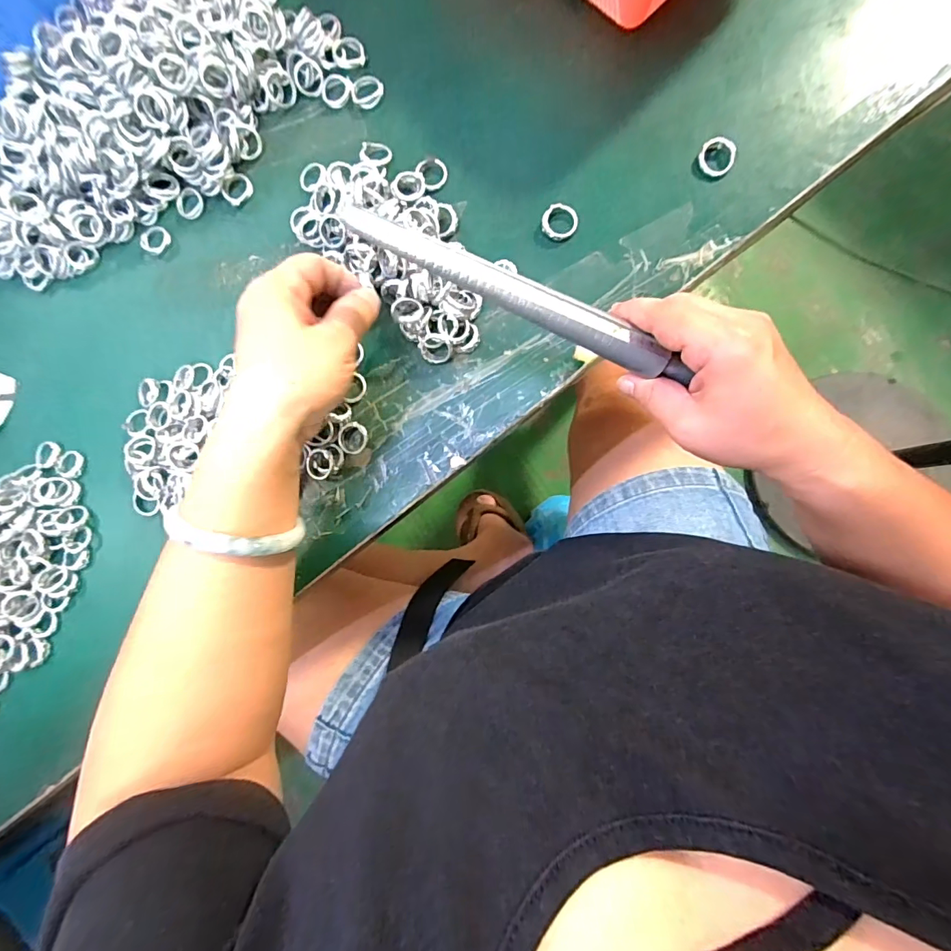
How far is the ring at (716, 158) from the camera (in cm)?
28.7
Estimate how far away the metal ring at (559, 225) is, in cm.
30.2
